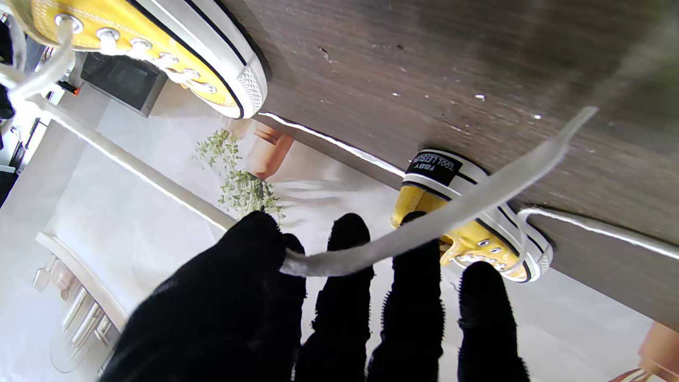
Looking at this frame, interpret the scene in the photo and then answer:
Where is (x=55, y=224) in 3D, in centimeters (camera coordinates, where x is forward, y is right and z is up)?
(73.7, -70.5, -4.7)

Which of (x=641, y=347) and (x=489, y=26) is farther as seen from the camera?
(x=641, y=347)

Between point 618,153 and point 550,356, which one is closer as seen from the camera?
point 618,153

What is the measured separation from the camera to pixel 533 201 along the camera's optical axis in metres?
0.194

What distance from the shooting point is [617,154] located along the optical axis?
108 millimetres

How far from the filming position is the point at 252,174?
1.913 ft

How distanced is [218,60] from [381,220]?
1.142 ft

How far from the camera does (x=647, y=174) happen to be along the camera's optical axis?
11.0cm

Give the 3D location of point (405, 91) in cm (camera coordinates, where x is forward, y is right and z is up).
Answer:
(15.2, 4.0, 6.0)

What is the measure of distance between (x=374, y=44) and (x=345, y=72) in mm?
45

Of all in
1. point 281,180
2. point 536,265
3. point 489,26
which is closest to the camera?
point 489,26

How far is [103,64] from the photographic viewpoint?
744mm

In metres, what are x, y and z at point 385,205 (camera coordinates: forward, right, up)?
(0.476, 0.093, 0.002)

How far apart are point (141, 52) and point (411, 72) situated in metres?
0.166

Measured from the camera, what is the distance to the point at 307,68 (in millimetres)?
195

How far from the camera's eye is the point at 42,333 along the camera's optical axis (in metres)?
0.670

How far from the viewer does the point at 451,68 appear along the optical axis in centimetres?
11.5

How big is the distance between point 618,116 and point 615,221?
0.105 metres

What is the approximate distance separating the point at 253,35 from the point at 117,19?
75mm

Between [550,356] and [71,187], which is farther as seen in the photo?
[71,187]

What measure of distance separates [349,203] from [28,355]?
85.0 centimetres

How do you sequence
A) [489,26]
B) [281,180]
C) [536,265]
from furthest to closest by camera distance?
1. [281,180]
2. [536,265]
3. [489,26]

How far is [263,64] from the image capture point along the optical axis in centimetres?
23.6
